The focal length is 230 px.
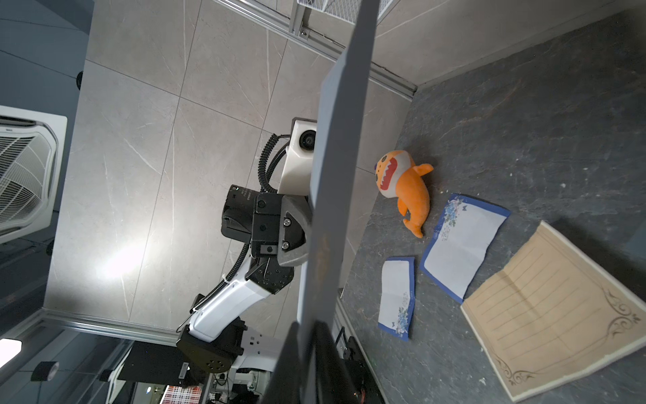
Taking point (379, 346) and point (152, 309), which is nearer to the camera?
point (379, 346)

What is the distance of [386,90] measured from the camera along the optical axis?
761 millimetres

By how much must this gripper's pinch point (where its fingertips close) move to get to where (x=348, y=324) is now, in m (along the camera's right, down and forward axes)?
(0.118, 0.309, 0.621)

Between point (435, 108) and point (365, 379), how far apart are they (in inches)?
27.01

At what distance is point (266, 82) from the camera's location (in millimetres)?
686

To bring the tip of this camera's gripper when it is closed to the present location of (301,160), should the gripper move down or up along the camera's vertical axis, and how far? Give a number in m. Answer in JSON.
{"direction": "up", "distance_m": 0.089}

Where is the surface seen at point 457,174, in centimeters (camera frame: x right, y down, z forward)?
(31.1, -5.5, 47.9)

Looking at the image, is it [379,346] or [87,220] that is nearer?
[379,346]

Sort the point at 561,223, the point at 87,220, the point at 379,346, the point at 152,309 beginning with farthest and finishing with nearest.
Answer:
the point at 152,309, the point at 87,220, the point at 379,346, the point at 561,223

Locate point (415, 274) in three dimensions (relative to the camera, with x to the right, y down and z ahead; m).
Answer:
(0.238, 0.153, 0.517)

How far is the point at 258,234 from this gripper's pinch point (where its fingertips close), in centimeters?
15.1

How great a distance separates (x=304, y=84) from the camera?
70.8cm

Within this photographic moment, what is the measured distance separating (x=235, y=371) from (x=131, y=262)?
1.611 ft

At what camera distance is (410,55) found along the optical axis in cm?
60.0

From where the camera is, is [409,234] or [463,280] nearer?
[463,280]

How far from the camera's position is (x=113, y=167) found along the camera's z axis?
657 millimetres

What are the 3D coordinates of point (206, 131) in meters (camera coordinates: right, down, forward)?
(-0.317, -0.200, 0.683)

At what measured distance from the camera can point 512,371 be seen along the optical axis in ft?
1.005

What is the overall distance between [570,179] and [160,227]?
924 mm

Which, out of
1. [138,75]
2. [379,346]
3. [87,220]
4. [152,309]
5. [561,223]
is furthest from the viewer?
[152,309]

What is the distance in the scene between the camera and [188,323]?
15.88 inches

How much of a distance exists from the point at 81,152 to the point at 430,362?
0.986 metres

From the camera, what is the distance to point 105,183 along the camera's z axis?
2.170 feet

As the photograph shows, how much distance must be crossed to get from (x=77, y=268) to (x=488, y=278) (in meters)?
1.060

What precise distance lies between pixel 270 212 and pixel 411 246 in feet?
1.440

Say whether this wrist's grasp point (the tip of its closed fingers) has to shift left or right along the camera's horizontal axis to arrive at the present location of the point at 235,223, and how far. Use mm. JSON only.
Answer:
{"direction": "left", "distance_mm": 99}

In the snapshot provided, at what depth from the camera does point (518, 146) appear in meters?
0.378
